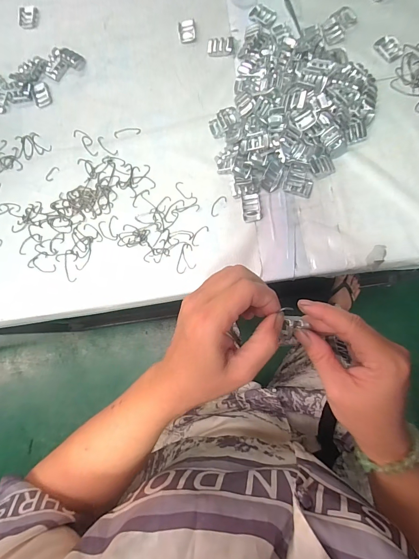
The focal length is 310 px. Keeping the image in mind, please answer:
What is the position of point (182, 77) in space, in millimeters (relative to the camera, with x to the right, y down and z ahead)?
(-42, -306, 469)

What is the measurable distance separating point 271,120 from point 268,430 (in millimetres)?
397

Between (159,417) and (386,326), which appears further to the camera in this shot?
(386,326)

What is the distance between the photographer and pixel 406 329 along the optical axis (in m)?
1.107

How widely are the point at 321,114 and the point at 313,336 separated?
0.984 ft

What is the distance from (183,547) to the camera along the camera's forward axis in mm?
187

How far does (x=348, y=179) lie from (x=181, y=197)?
0.753 ft

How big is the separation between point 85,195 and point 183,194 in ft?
0.482

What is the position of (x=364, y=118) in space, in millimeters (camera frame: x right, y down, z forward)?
(212, -220, 422)

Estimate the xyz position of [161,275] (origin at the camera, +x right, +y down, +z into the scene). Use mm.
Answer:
(-67, -6, 430)

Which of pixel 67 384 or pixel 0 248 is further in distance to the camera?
pixel 67 384

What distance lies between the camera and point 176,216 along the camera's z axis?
440mm

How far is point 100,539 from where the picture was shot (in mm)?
208

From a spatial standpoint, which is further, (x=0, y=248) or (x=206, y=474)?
(x=0, y=248)

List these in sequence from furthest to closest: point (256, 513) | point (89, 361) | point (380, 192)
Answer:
point (89, 361)
point (380, 192)
point (256, 513)

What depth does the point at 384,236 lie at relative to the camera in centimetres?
40.2

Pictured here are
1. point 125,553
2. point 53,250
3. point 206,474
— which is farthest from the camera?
point 53,250

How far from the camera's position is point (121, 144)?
465mm

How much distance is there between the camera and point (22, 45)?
0.511 meters

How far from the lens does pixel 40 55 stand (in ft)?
1.622

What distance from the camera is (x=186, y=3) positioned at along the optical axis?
487 millimetres

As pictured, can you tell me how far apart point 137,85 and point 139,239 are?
24.6 centimetres

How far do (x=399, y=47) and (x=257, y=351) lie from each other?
0.486m
